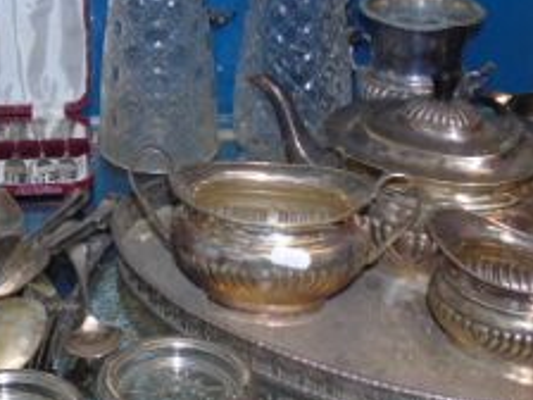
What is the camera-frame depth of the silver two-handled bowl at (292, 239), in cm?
69.1
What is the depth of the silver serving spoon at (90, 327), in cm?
73.8
